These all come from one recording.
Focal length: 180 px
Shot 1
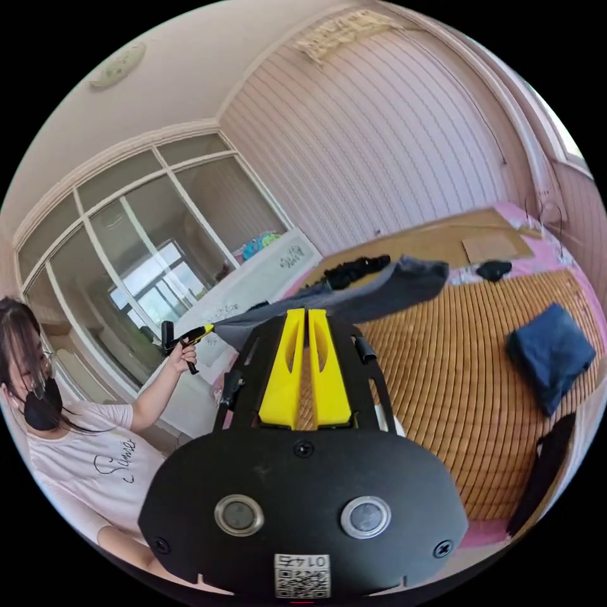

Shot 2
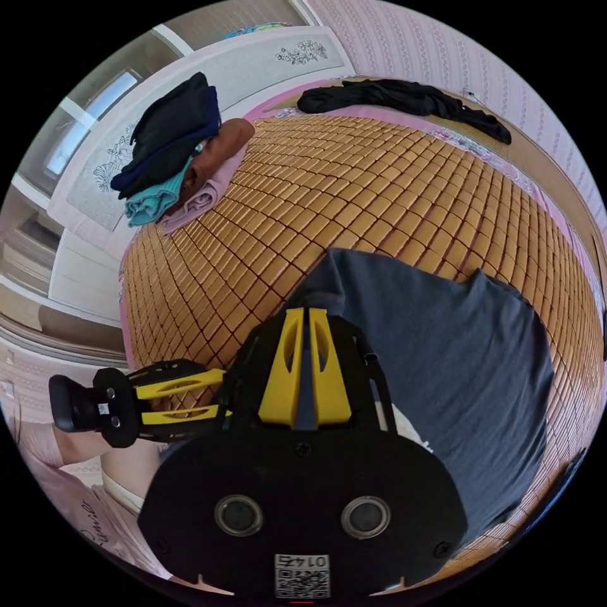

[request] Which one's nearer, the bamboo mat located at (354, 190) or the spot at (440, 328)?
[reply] spot at (440, 328)
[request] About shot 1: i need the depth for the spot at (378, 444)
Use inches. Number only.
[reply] 1.7
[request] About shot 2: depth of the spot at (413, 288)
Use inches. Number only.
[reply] 6.6
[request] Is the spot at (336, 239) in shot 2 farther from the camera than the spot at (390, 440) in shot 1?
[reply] Yes
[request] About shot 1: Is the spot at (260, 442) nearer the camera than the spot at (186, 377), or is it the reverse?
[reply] spot at (260, 442)
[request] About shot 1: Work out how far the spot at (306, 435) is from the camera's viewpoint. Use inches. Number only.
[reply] 1.8
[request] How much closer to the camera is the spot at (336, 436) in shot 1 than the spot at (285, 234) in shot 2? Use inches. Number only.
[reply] 7.4
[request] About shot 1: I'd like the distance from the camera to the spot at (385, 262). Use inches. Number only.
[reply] 48.4
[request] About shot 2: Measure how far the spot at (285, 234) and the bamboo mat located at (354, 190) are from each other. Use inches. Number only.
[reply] 5.0
